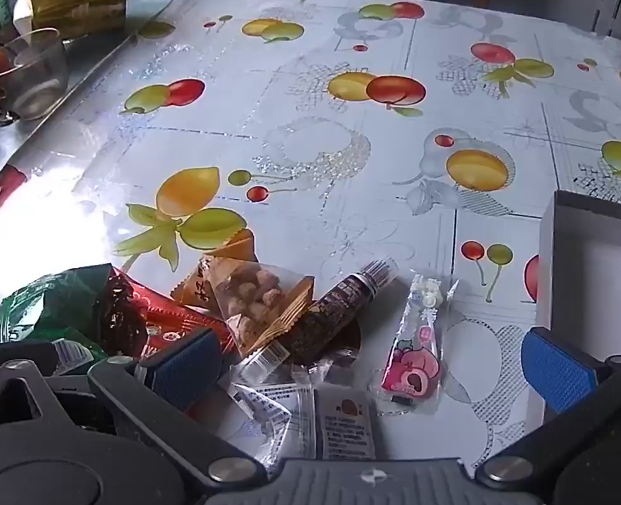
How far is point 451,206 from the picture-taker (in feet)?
1.166

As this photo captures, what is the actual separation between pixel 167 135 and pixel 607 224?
0.400 m

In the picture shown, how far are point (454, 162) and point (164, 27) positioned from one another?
46.6 cm

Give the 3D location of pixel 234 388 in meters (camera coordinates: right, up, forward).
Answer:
(-0.047, -0.081, 0.270)

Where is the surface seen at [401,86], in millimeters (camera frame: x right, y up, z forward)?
(94, 176, 469)

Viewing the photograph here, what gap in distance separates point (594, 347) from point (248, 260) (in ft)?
0.772

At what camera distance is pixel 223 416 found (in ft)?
0.866

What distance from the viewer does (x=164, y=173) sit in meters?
0.402

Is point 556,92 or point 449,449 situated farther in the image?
point 556,92

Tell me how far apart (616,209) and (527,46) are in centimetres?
34.0

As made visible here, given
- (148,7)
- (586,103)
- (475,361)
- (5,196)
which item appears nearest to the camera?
(475,361)

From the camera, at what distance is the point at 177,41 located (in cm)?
56.8

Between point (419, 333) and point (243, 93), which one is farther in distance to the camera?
point (243, 93)

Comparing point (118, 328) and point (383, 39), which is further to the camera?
point (383, 39)

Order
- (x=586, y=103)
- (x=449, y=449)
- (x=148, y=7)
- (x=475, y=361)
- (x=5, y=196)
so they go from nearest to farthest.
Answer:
(x=449, y=449) < (x=475, y=361) < (x=5, y=196) < (x=586, y=103) < (x=148, y=7)

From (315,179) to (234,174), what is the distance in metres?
0.070

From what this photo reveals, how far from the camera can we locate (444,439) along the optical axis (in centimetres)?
24.5

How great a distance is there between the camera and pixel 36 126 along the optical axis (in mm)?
471

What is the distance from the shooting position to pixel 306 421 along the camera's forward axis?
9.12 inches

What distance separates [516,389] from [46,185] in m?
0.435

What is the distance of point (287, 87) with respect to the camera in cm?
47.7

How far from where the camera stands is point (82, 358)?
21.8cm

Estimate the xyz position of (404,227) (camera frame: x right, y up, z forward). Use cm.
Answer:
(7.0, 1.9, 34.6)
